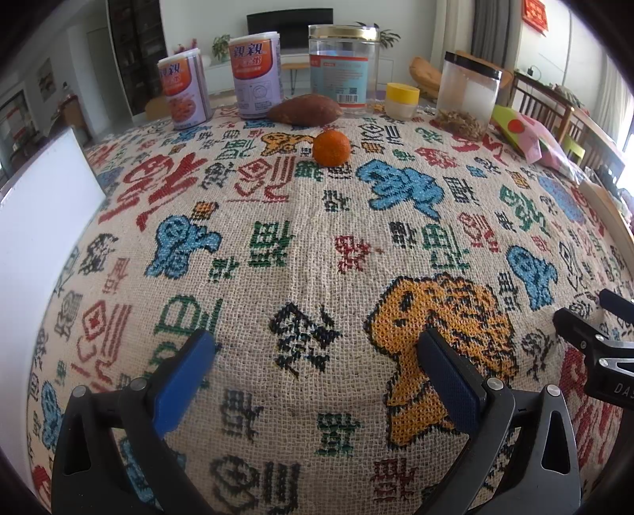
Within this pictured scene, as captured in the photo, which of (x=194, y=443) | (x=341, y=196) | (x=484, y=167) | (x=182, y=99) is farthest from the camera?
(x=182, y=99)

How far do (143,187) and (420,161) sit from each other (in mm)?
276

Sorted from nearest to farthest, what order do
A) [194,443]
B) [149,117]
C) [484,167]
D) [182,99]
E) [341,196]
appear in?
1. [194,443]
2. [341,196]
3. [484,167]
4. [182,99]
5. [149,117]

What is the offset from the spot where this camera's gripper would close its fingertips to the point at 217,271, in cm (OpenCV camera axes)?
(-5.6, -2.9, 0.5)

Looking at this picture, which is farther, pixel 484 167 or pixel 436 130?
pixel 436 130

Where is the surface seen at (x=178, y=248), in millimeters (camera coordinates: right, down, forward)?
(-91, -10, 147)

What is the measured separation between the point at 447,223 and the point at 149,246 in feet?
0.705

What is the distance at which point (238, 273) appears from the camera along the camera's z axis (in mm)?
135

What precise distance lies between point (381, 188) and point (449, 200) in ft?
0.189

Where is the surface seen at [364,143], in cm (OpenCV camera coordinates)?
(5.1, -12.0, 22.2)

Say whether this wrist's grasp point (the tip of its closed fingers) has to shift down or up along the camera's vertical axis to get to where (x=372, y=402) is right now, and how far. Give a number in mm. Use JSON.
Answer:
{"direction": "down", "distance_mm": 26}

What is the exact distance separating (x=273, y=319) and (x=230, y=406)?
1.88 inches

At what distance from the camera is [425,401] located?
9.0 centimetres

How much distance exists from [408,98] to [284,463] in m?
0.365

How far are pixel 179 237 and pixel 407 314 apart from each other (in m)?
0.153

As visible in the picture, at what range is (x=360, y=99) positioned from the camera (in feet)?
0.818

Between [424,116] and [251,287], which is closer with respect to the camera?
[251,287]

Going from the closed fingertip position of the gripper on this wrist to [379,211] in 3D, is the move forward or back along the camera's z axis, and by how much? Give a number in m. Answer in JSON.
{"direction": "forward", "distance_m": 0.031}

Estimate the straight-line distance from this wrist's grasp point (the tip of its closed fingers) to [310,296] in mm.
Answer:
19

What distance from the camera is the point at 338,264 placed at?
0.137m

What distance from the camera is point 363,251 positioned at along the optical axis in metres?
0.142

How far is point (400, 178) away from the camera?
0.187 metres

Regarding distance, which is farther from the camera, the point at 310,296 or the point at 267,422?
the point at 310,296

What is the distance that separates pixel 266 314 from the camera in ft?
0.391

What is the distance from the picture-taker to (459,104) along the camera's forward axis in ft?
0.763

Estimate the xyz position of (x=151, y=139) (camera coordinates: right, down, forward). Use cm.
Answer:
(-25.3, -19.2, 28.4)

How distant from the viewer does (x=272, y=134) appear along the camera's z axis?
0.800 ft
